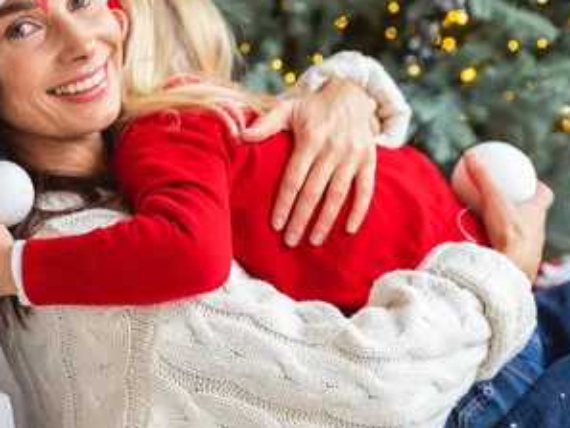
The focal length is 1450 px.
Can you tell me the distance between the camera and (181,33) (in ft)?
5.31

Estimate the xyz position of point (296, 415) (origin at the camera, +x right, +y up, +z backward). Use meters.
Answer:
(0.01, -0.18, -1.28)

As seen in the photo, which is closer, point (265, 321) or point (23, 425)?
point (265, 321)

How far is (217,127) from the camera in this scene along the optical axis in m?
1.42

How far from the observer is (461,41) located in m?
2.56

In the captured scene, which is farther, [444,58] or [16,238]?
[444,58]

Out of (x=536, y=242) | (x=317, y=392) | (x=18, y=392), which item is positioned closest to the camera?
(x=317, y=392)

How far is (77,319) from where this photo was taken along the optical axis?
1314 mm

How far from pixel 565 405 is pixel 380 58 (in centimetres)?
119

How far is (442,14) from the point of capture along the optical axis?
96.0 inches

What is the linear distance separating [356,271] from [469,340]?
0.18 meters

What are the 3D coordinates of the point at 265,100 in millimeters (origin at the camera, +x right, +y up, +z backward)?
(-21, 122, -1561)

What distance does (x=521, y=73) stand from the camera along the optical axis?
7.74 ft

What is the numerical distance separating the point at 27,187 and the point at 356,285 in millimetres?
337

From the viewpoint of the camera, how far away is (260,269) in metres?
1.44

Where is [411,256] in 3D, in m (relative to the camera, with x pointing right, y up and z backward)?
(0.13, -0.04, -1.47)

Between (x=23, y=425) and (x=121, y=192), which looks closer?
(x=121, y=192)

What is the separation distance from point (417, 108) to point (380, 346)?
1101 millimetres

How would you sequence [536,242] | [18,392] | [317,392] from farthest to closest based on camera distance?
1. [18,392]
2. [536,242]
3. [317,392]

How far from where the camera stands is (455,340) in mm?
1305

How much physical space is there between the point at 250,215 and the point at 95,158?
179 millimetres

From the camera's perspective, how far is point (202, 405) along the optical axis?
4.21ft

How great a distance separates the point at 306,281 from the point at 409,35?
1.13 metres
